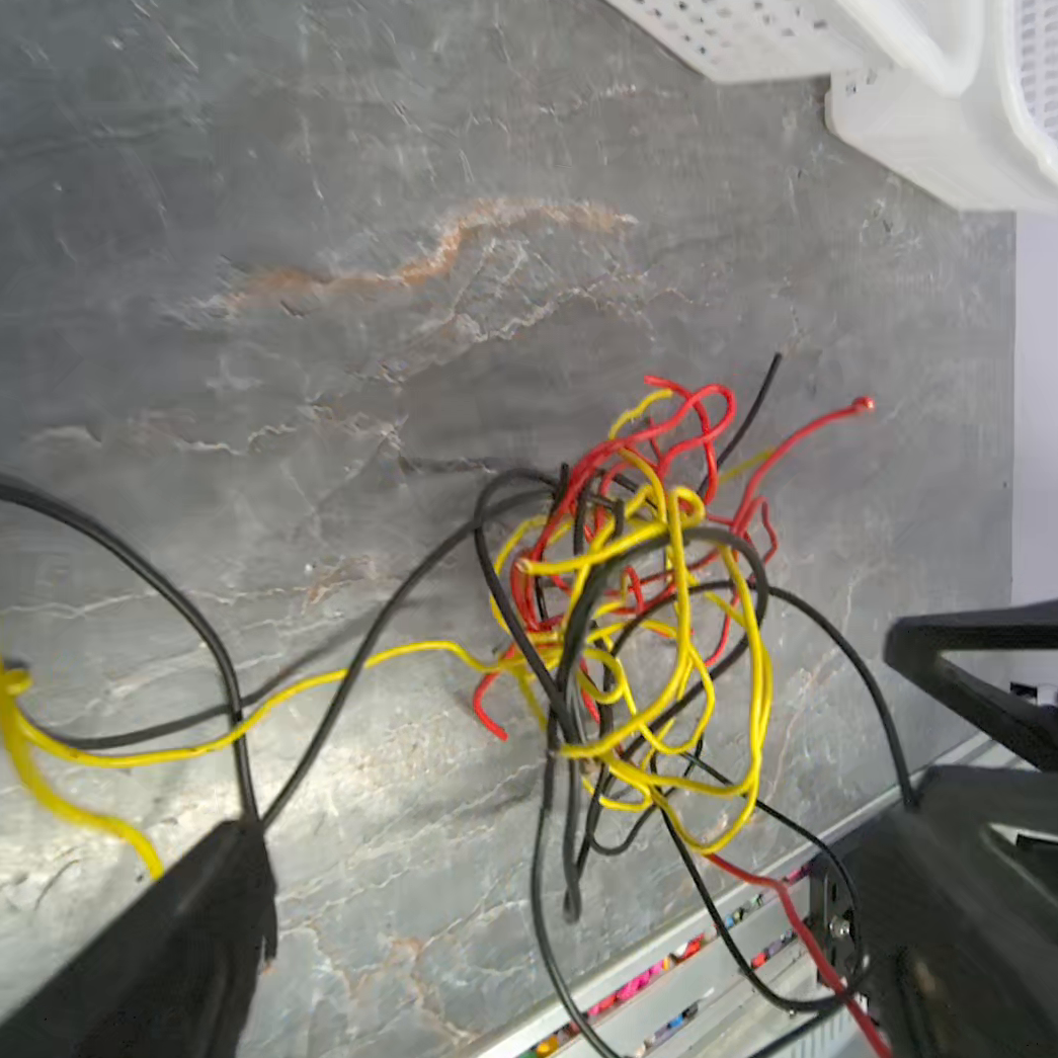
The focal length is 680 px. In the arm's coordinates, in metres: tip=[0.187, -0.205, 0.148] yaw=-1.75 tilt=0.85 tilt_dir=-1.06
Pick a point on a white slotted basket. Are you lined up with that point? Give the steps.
White slotted basket: at (778, 2)
Where the gripper would land if lowered vertically: (232, 677)
Offset right in the image ≈ 0.157 m
Offset up in the image ≈ 0.211 m
Image right, in the arm's axes = (cos(yaw), sin(yaw)) = (cos(-1.75), sin(-1.75)) = (-0.178, -0.984)
Image up, in the arm's axes = (-sin(yaw), cos(yaw)) = (0.984, -0.178)
Move = offset right × image right + offset up × image up = 0.157 × (-0.178, -0.984) + 0.211 × (0.984, -0.178) = (0.180, -0.192) m
Target = tip + move = (0.187, -0.205) + (0.180, -0.192) = (0.367, -0.397) m
Length of the move = √(0.180² + (-0.192)²) = 0.263 m
Lined up (within 0.02 m)? 0.263 ≥ 0.02, so no
